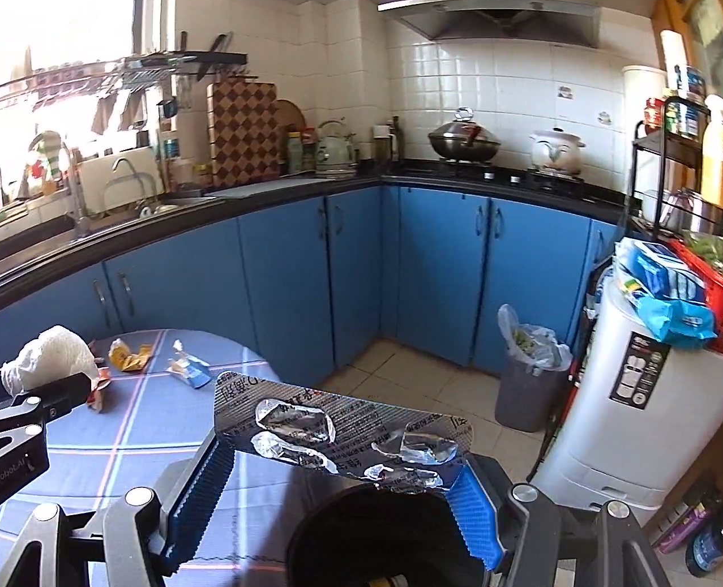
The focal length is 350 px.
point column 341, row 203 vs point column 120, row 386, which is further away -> point column 341, row 203
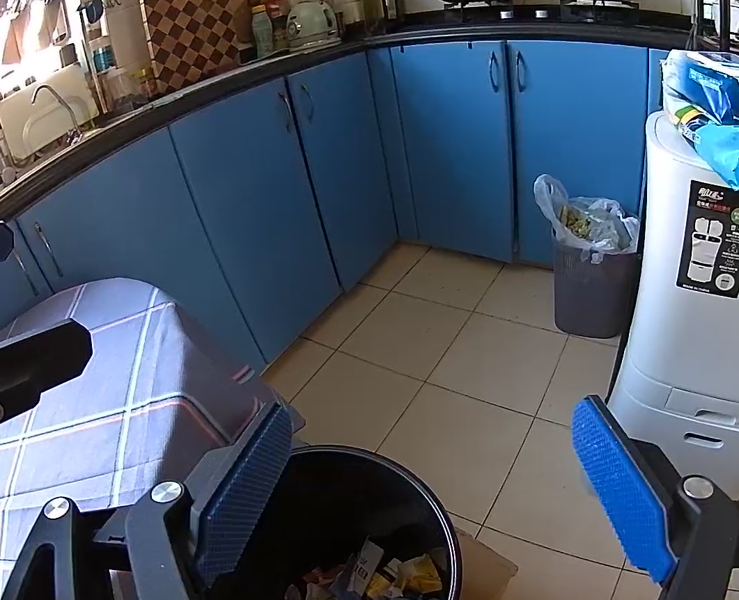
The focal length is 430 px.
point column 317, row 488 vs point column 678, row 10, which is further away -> point column 678, row 10
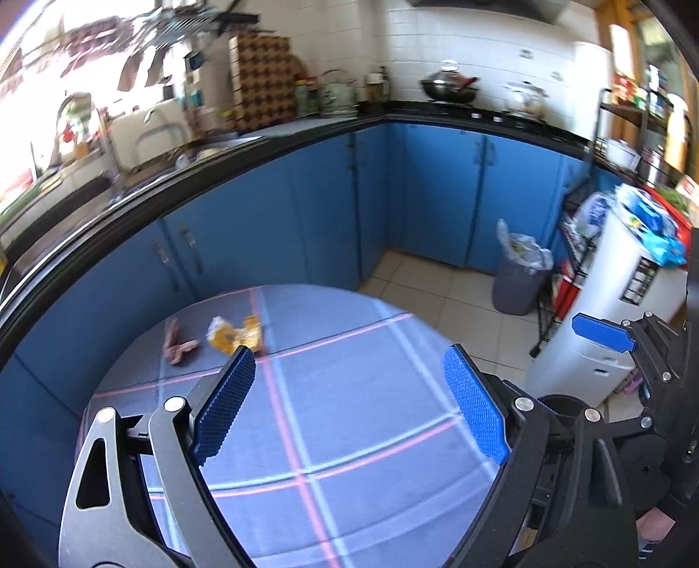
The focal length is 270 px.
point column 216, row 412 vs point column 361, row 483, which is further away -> point column 361, row 483
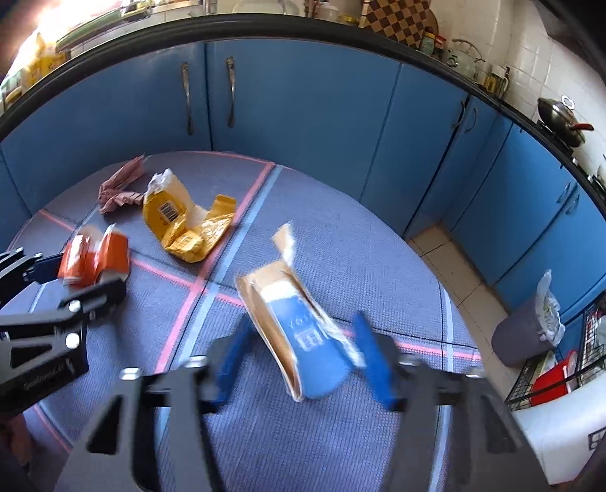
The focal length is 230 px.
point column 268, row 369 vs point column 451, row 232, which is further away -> point column 451, row 232
